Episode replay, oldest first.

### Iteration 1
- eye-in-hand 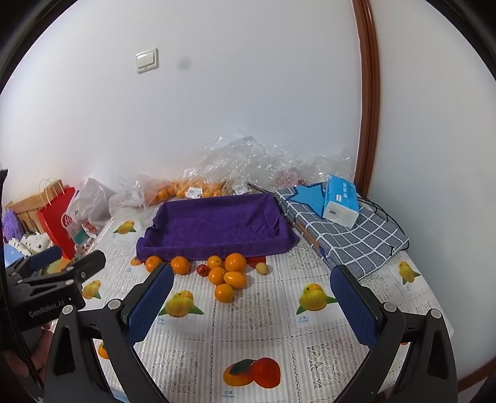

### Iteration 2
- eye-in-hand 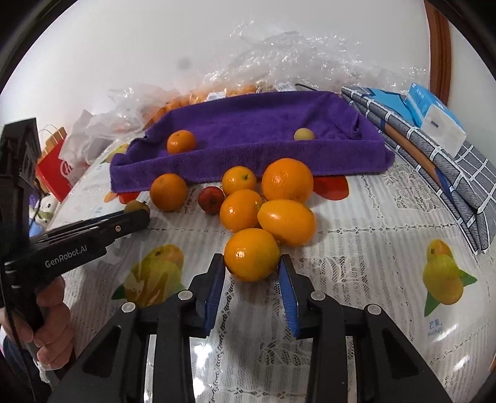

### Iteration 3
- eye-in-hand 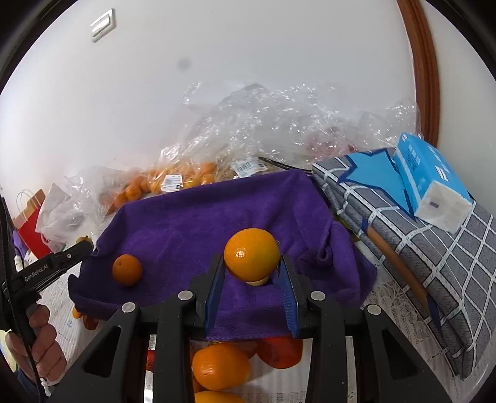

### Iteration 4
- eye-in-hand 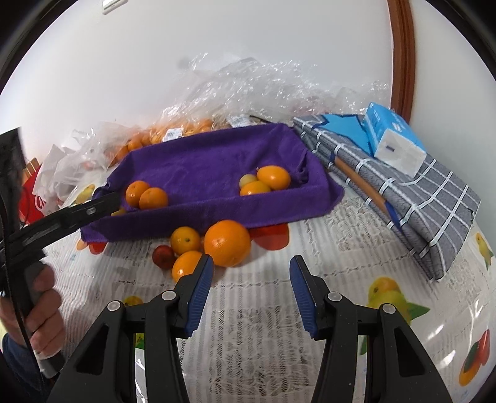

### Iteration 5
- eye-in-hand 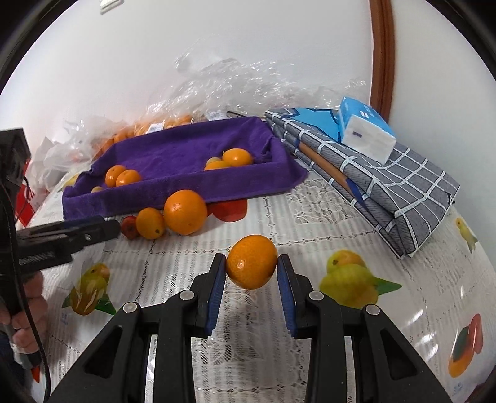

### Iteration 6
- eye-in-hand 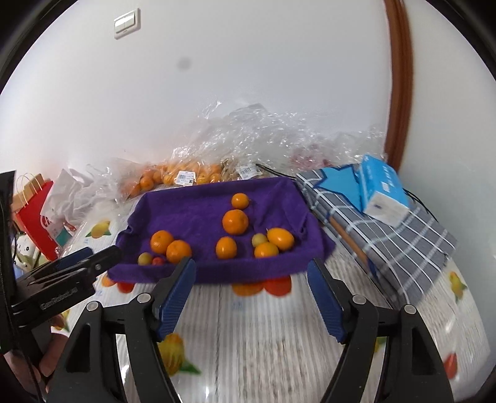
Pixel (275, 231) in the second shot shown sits thirteen centimetres from the camera.
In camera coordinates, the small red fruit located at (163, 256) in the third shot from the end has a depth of seventeen centimetres.
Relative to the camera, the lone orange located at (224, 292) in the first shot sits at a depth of thirty-one centimetres.
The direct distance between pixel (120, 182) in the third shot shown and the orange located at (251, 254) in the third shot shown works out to forty centimetres.
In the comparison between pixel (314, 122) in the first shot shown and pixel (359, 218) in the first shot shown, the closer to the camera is pixel (359, 218) in the first shot shown.
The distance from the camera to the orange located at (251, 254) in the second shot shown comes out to eleven centimetres.
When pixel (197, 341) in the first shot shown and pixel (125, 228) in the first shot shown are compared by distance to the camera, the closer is pixel (197, 341) in the first shot shown.
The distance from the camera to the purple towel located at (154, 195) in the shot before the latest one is twenty centimetres.
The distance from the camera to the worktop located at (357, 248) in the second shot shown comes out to thirteen centimetres.
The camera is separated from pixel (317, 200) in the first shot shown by fifty-three centimetres.
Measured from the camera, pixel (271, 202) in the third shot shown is twenty-six centimetres away.
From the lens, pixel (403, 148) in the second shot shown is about eighteen centimetres away.
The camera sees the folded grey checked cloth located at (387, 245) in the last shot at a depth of twenty-five centimetres.
